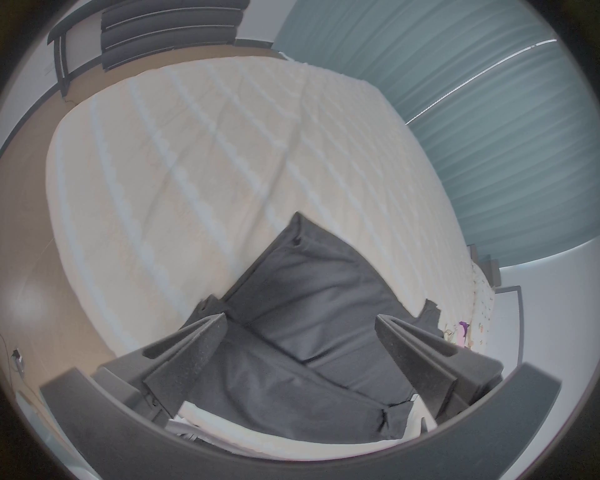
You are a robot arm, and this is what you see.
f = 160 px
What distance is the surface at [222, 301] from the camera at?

15.4 cm

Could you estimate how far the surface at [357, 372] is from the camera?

20.4 cm

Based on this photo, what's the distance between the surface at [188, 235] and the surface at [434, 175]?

118.0 cm

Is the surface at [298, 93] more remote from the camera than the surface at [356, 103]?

no

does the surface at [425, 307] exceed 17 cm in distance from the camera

yes

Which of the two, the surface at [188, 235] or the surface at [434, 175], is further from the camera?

the surface at [434, 175]

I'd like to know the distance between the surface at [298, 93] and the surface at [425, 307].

64.0 cm

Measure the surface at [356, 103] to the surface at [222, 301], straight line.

70.9 cm

